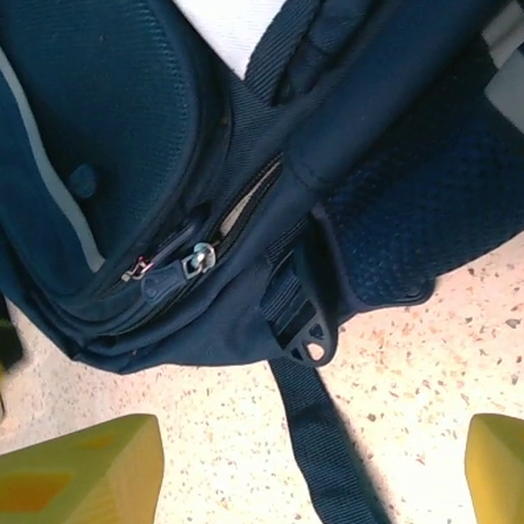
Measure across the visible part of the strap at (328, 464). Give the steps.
Real size ≈ 2.6 cm
Edge pixels: (304, 476), (358, 451)
Size in pixels = √((358 − 304)² + (476 − 451)²) = 60 px
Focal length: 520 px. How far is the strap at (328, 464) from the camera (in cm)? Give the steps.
Distance = focal length × real size / size in pixels = 520 × 2.6 / 60 = 22.5 cm
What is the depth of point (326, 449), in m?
0.21
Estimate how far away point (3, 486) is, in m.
0.07
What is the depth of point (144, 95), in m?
0.18
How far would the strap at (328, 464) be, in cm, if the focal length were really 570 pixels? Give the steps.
Distance = focal length × real size / size in pixels = 570 × 2.6 / 60 = 24.7 cm
